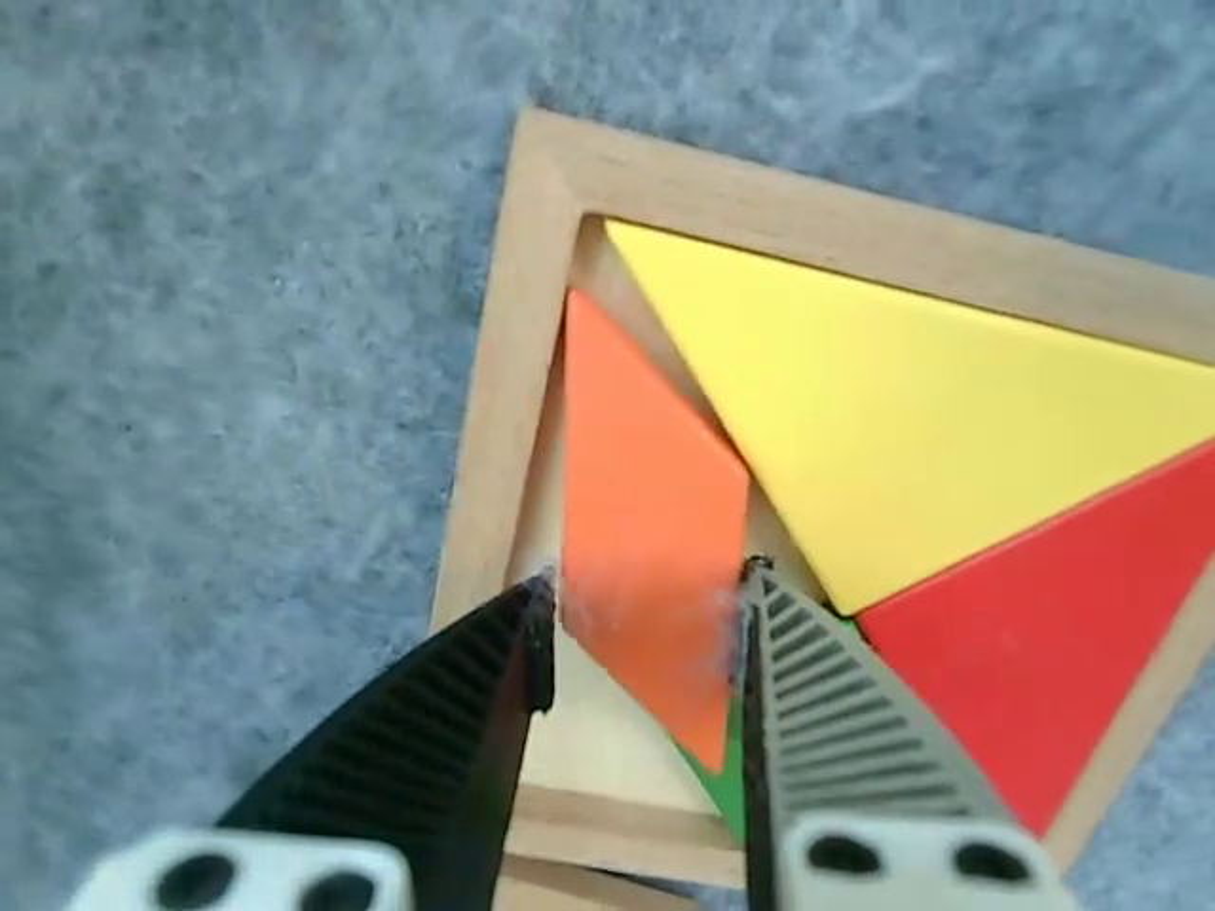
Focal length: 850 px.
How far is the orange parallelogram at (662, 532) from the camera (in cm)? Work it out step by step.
Real size ≈ 2.6 cm
Edge pixels: (563, 531), (745, 533)
Size in the image = √((745 − 563)² + (533 − 531)²) = 182 px
Depth = focal length × real size / size in the image = 850 × 2.6 / 182 = 12.1 cm
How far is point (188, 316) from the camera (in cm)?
12.0
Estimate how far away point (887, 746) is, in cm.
8.7
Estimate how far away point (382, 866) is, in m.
0.072
